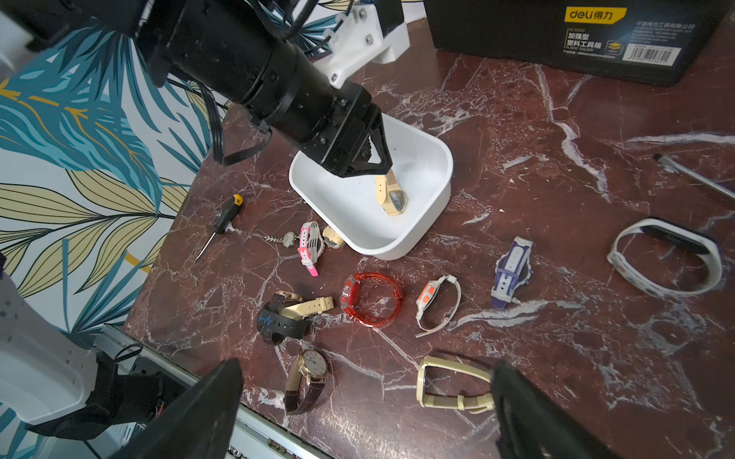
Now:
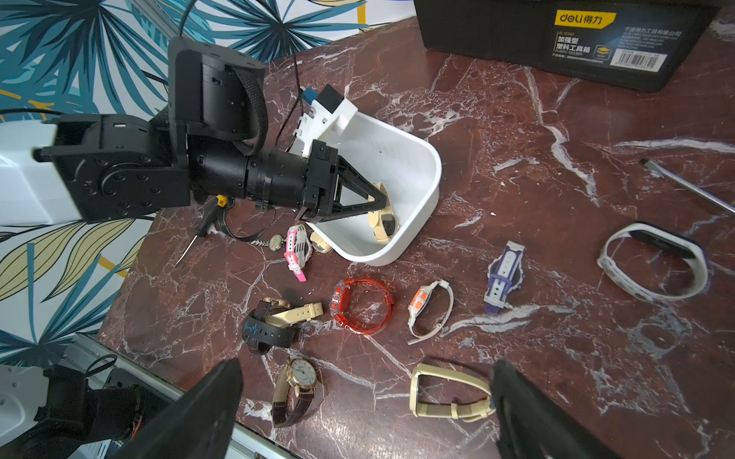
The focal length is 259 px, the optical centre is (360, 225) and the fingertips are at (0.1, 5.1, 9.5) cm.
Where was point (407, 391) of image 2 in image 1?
[414, 383]
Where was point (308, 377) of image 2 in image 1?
[319, 367]
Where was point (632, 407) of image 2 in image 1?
[641, 403]
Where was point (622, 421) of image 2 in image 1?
[630, 417]
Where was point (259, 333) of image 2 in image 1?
[273, 324]
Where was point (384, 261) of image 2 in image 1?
[393, 255]
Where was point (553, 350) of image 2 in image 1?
[561, 345]
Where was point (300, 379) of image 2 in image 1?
[311, 368]
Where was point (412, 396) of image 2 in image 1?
[419, 388]
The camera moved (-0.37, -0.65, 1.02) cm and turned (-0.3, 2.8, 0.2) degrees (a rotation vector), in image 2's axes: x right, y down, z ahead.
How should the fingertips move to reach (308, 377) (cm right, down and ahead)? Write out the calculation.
Match in image 1: (319, 367)
Lens distortion: small
With the camera's turn undone = (319, 367) rotated by (0.3, -2.8, -0.2) degrees = (307, 367)
Disparity in y = 367 - 377 = -10 px
Pixels from centre = 367 - 225 = 142 px
Depth = (focal length × move down - pixels from centre × move ahead) / disparity = (259 × (-0.65) - 142 × 1.02) / (-10) = (-168.35 - 144.84) / (-10) = -313.19 / (-10) = 31.3 cm
Right of the camera ≈ -6.4 cm
Down from the camera ≈ 17.2 cm
From the fingertips = (right, down, depth) - fingertips = (-6.4, 17.2, 31.3) - (0.1, 5.1, 9.5) = (-6.5, 12.1, 21.8) cm
If I closed now, would that point be between the fingertips? no
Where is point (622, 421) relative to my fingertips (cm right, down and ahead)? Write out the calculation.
Match in image 1: (630, 417)
Lens distortion: small
With the camera's turn undone = (630, 417) rotated by (0.3, -2.8, -0.2) degrees = (605, 405)
Disparity in x = 605 - 622 = -17 px
Pixels from centre = 605 - 360 = 245 px
Depth = (focal length × move right - pixels from centre × move ahead) / disparity = (259 × (-0.37) - 245 × 1.02) / (-17) = (-95.83 - 249.9) / (-17) = -345.73 / (-17) = 20.3 cm
Right of the camera ≈ 20.6 cm
Down from the camera ≈ 14.4 cm
From the fingertips = (right, down, depth) - fingertips = (20.6, 14.4, 20.3) - (0.1, 5.1, 9.5) = (20.5, 9.3, 10.8) cm
If I closed now, would that point be between the fingertips? no
